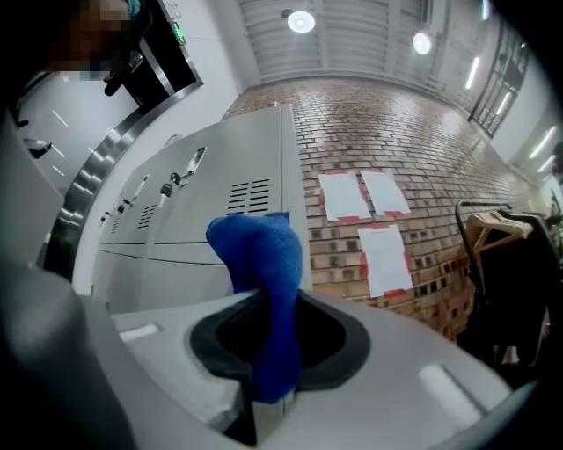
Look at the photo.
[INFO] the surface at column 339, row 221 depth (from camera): 0.59 metres.
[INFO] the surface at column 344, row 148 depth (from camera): 0.80 metres.
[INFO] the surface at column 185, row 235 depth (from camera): 0.19 metres.
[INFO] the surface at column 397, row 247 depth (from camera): 0.49 metres.
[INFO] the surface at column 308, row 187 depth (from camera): 0.70 metres.
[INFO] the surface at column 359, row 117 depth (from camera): 0.98 metres.
